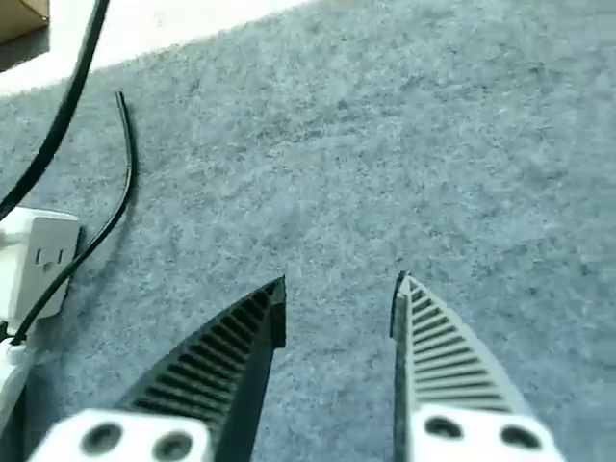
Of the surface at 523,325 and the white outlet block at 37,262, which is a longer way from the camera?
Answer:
The white outlet block at 37,262.
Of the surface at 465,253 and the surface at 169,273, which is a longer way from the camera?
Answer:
The surface at 169,273.
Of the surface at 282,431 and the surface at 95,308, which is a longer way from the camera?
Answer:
The surface at 95,308.
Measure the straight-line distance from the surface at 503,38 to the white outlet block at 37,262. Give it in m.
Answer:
0.215 m.
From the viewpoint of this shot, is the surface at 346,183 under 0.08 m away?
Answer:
No.
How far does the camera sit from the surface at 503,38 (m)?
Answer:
0.171 m.
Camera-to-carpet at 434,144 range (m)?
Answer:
0.171 m.
